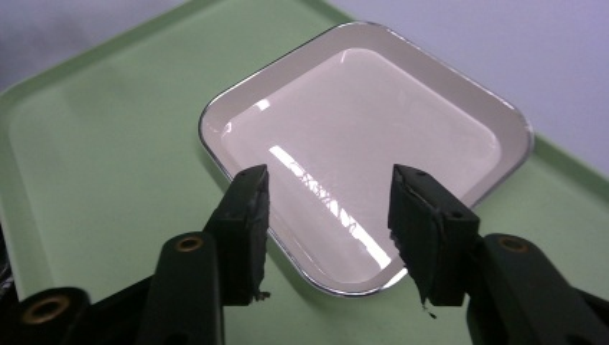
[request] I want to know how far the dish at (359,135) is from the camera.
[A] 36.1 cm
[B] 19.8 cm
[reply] [B] 19.8 cm
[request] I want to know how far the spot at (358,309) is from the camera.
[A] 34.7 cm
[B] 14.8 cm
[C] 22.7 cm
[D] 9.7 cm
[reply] [B] 14.8 cm
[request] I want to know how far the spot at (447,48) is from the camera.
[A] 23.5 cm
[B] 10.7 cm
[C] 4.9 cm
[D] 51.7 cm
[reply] [A] 23.5 cm
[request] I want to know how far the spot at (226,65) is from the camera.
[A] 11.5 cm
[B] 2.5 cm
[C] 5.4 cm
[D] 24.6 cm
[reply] [D] 24.6 cm
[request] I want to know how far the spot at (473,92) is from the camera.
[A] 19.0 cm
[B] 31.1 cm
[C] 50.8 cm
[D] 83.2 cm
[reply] [A] 19.0 cm
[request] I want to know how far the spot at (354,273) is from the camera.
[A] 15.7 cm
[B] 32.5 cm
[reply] [A] 15.7 cm
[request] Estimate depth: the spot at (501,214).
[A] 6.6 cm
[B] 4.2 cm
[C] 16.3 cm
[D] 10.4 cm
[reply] [C] 16.3 cm
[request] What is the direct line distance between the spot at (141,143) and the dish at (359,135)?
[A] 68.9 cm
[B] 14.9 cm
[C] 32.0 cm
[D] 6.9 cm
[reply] [B] 14.9 cm
